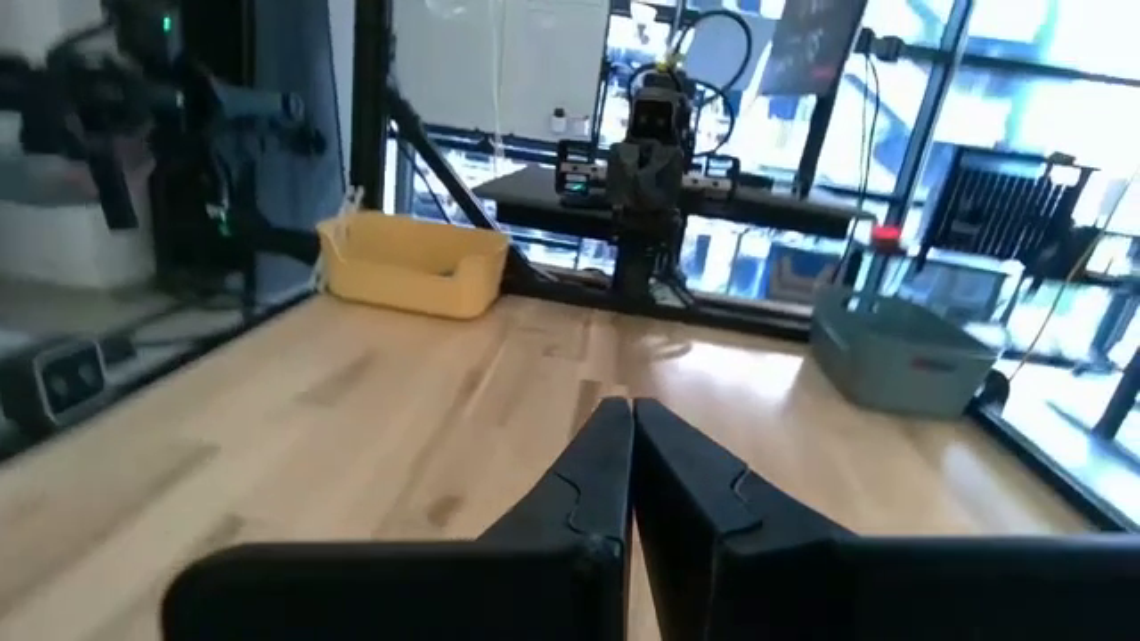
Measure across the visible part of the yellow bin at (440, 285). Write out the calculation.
Actual size ≈ 19.5 cm
Edges: (323, 249), (500, 279)
Size in pixels = √((500 − 323)² + (279 − 249)²) = 180 px
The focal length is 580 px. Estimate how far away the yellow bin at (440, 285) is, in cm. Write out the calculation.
Distance = focal length × actual size ÷ size in pixels = 580 × 19.5 ÷ 180 = 62.8 cm
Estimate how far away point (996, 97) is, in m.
3.25
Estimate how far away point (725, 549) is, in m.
0.06
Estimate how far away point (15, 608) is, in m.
0.25
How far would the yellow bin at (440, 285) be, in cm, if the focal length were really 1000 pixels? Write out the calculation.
Distance = focal length × actual size ÷ size in pixels = 1000 × 19.5 ÷ 180 = 108.3 cm
